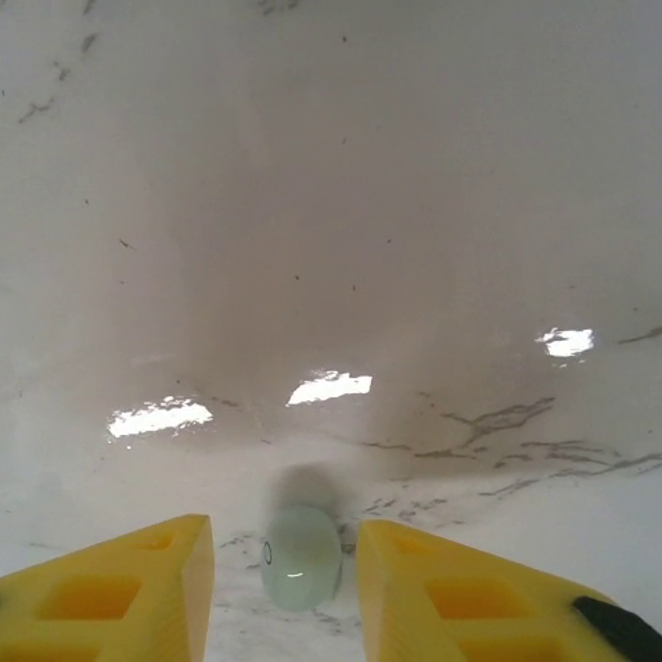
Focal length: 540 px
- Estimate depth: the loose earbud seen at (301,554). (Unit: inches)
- About 4.0 in from the camera.
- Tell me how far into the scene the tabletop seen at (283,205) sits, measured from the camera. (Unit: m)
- That's 0.082 m.
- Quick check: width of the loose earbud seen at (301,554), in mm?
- About 16 mm across.
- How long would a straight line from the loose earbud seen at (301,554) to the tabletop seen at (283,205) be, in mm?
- Just about 64 mm.
